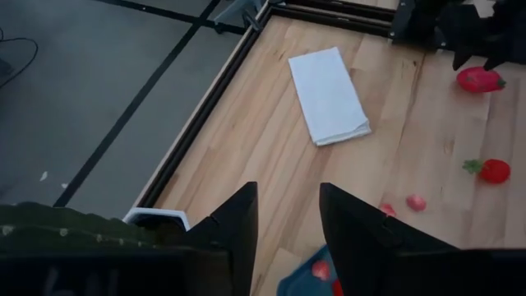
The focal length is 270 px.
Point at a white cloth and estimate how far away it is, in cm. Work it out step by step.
Location: (337, 119)
Edge pixels: (301, 104), (353, 89)
Apparent size = √((353 - 301)² + (104 - 89)²) = 54 px
Physical size ≈ 11.5 cm
Depth = focal length × physical size / apparent size = 270 × 11.5 / 54 = 57.5 cm
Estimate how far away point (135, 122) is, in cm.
168.3
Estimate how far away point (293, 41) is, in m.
0.660
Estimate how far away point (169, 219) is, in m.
0.362
